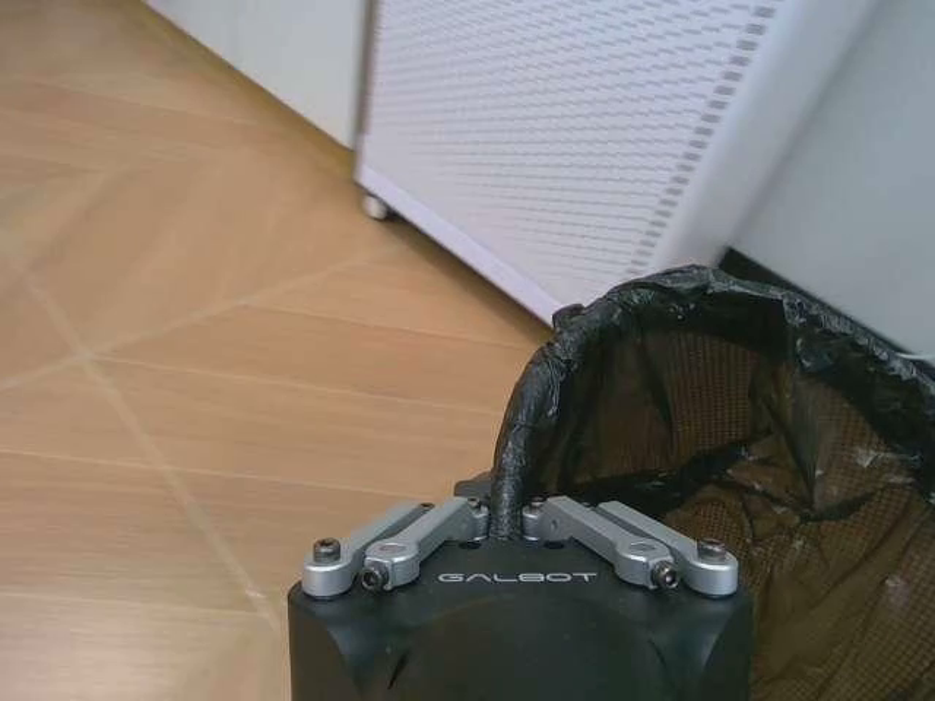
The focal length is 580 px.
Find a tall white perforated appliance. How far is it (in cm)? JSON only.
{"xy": [582, 145], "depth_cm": 68.6}
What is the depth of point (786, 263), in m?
1.079
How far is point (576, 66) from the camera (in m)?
0.650
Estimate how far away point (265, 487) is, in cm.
62.3
